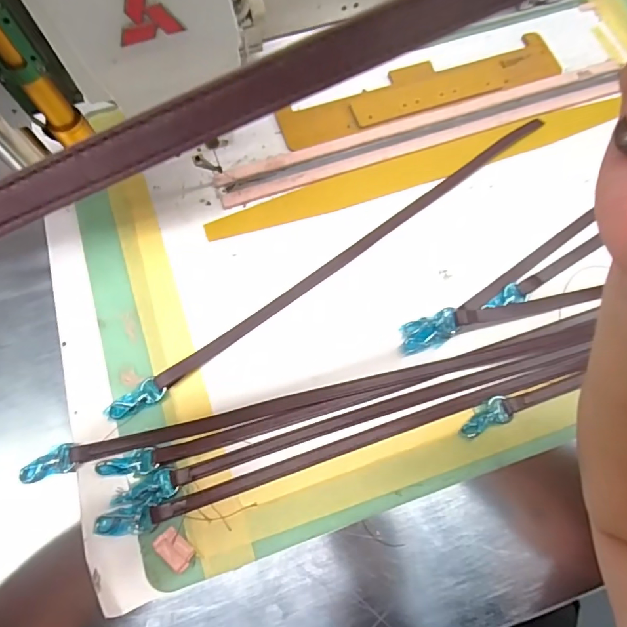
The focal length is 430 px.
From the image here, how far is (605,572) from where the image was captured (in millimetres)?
299

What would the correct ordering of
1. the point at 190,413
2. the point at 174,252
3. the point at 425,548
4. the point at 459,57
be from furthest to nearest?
the point at 459,57 → the point at 174,252 → the point at 190,413 → the point at 425,548

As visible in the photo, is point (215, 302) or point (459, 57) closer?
point (215, 302)

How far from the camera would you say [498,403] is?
1.194 ft

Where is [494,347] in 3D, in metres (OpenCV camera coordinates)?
(0.161, 0.031, 0.379)

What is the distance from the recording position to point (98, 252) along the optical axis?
0.420 m

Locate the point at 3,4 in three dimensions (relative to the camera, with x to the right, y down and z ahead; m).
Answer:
(-0.173, -0.173, 0.239)

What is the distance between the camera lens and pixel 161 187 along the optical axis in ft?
1.451

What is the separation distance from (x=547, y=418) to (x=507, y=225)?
7.18 inches

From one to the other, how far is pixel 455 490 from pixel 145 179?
417mm

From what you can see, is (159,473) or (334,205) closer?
(159,473)

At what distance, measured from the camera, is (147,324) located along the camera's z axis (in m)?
0.396

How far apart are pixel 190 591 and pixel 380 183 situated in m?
0.400

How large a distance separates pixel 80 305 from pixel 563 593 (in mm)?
480

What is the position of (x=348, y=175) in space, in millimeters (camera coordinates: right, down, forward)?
(36, -143, 444)

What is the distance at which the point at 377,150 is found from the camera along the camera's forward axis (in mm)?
452

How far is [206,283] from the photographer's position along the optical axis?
409 mm

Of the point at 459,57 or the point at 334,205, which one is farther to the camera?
the point at 459,57

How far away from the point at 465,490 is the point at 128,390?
299 mm

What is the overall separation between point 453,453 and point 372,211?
0.238 metres

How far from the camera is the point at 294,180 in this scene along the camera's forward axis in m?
0.441

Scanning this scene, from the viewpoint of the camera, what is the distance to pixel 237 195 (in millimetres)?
439

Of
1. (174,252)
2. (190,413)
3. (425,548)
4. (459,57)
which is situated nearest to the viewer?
(425,548)
